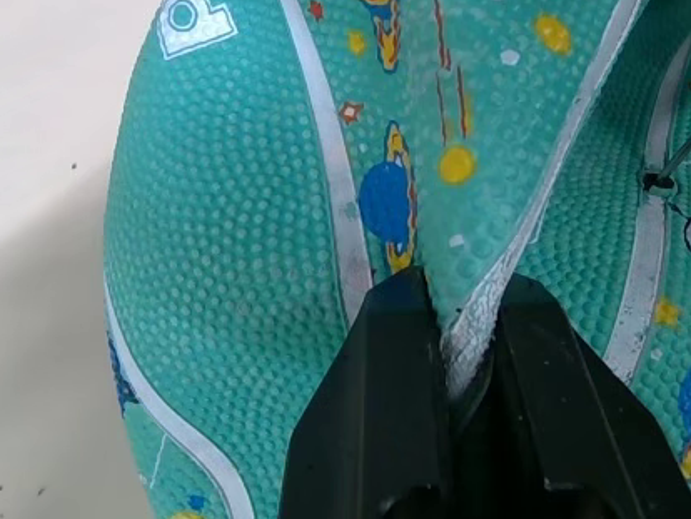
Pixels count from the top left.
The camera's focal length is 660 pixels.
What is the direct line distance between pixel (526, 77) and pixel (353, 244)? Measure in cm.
The distance is about 3.8 cm.

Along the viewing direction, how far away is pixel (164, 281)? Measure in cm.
It's about 12.2 cm away.

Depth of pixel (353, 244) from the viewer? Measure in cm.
The camera is 10.7 cm from pixel (353, 244).

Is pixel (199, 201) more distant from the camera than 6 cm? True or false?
true

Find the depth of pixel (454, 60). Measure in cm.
I'd say 8.7 cm.

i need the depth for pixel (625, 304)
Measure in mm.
The depth is 106 mm.

